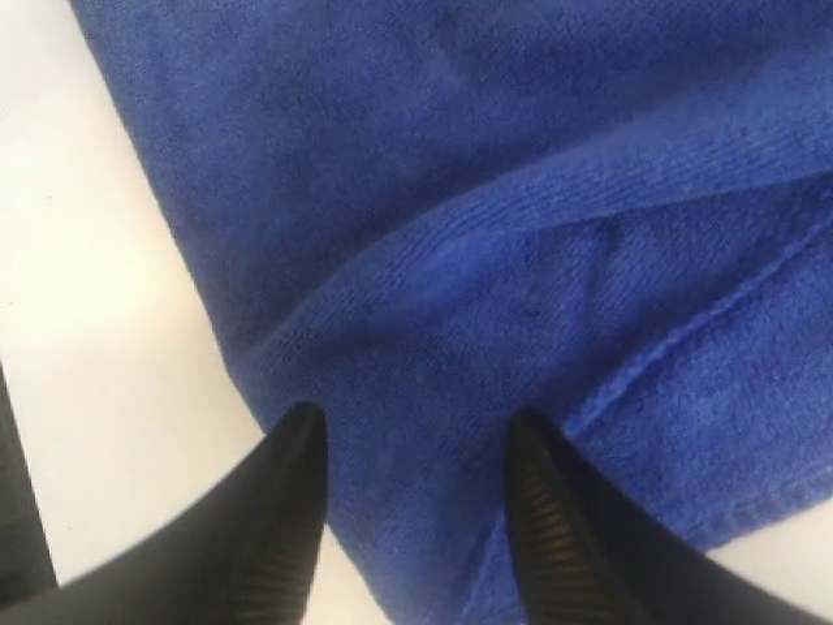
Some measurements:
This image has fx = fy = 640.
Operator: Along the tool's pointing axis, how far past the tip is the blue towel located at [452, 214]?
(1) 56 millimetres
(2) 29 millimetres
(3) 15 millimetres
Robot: 3
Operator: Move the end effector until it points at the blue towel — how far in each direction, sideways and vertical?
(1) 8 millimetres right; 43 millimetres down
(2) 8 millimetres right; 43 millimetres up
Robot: 2
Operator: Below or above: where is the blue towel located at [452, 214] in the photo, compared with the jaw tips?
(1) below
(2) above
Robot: 2
